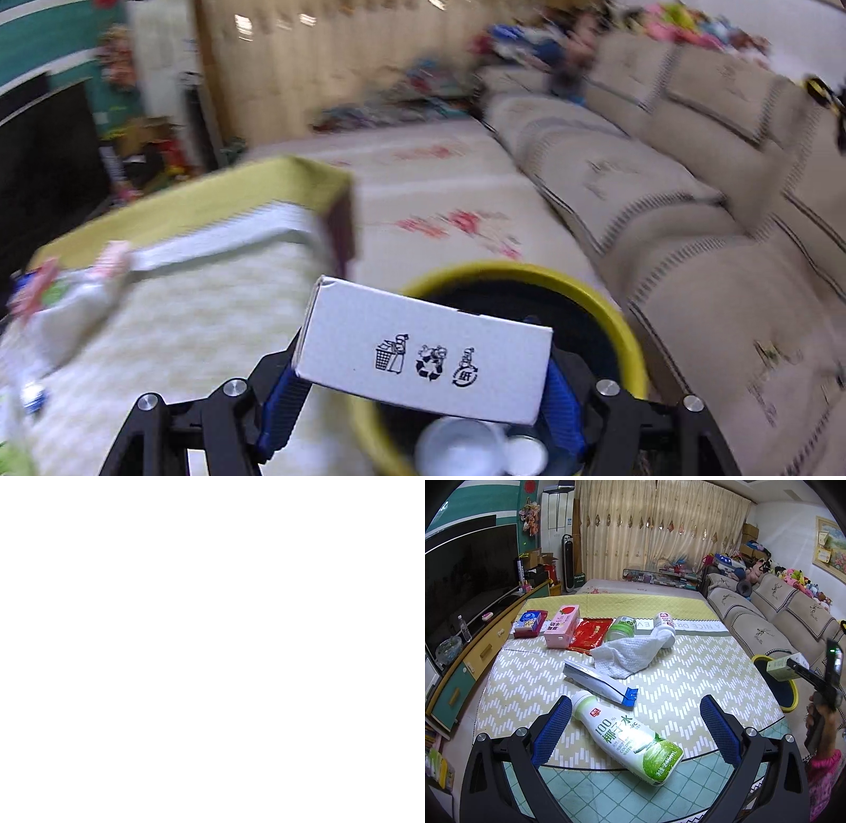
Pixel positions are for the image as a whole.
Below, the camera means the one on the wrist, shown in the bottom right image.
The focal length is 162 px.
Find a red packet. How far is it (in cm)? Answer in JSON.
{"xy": [589, 634], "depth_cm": 35.3}
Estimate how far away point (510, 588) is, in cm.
139.0
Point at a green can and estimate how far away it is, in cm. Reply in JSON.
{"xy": [622, 629], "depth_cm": 30.5}
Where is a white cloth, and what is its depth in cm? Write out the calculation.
Position in the image: (633, 650)
Edge pixels: (630, 637), (641, 670)
Size in pixels = √((641 − 630)² + (670 − 637)²) = 35 px
Actual size ≈ 6.2 cm
Distance from the camera = focal length × actual size ÷ size in pixels = 162 × 6.2 ÷ 35 = 28.7 cm
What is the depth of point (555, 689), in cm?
24.3
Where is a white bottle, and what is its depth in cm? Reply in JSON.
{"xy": [666, 625], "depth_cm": 33.4}
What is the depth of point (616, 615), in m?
0.432
